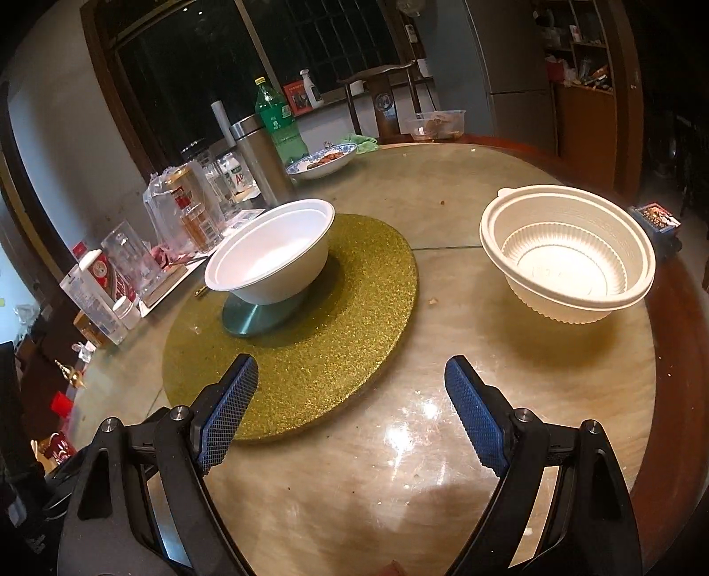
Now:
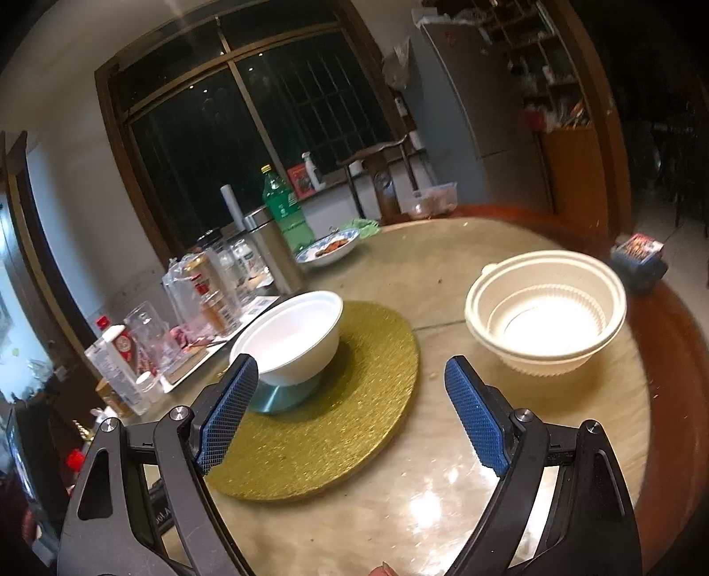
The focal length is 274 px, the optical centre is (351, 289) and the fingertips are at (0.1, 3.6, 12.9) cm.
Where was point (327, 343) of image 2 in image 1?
[314, 257]
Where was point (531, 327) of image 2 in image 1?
[549, 263]
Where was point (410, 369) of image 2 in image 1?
[406, 293]
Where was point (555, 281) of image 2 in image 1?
[578, 222]
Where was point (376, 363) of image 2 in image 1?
[368, 281]
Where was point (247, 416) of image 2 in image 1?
[221, 338]
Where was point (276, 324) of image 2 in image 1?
[258, 235]
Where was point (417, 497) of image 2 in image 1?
[409, 445]
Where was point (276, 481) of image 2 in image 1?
[249, 417]
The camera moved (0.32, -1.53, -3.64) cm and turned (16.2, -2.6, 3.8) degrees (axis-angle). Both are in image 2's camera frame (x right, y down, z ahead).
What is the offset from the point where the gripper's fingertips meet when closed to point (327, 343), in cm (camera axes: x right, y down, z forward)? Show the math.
Same point in image 1: (314, 257)
Lens distortion: small
With the camera's turn undone = (314, 257) rotated by (-16.2, 2.6, -3.8) degrees = (327, 337)
Parallax in y = 337 - 343 = -6 px, too small to triangulate
Depth ≈ 26.8 cm
Right of the camera = (x - centre x) × depth / focal length = (327 - 351) × 26.8 / 274 = -2.3 cm
Down from the camera = (y - centre y) × depth / focal length = (343 - 289) × 26.8 / 274 = 5.3 cm
Offset = (right, down, depth) - fingertips = (-2.3, 5.3, 26.8) - (0.1, 3.6, 12.9) = (-2.4, 1.7, 13.9) cm
Is that point where the fingertips would close? no
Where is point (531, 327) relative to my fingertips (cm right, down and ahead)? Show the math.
Same point in image 1: (549, 263)
Lens distortion: too large to triangulate
Depth ≈ 21.1 cm
Right of the camera ≈ 16.7 cm
Down from the camera ≈ 3.5 cm
Offset = (right, down, depth) - fingertips = (16.7, 3.5, 21.1) - (0.1, 3.6, 12.9) = (16.6, -0.1, 8.2) cm
Is that point where the fingertips would close? no
